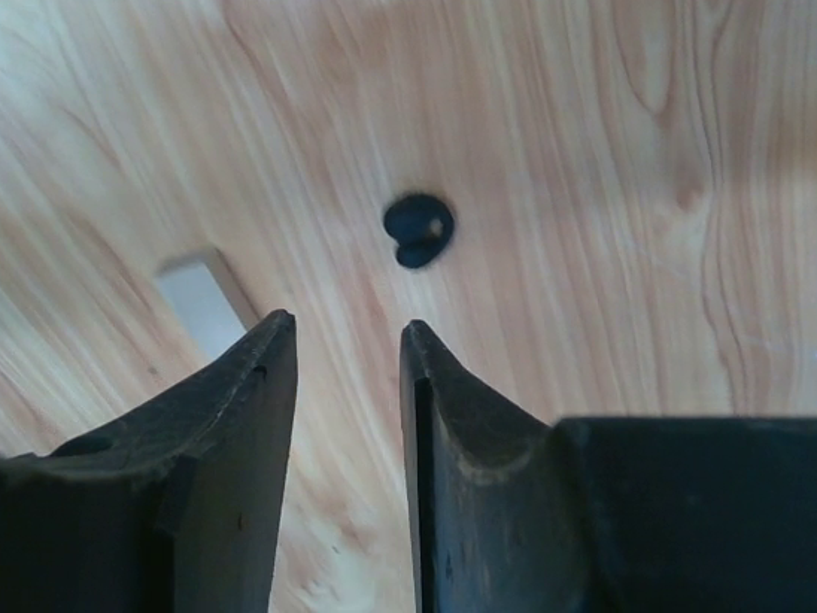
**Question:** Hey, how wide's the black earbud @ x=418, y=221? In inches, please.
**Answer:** Roughly 0.8 inches.

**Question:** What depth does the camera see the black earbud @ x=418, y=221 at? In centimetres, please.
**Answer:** The depth is 20.6 centimetres.

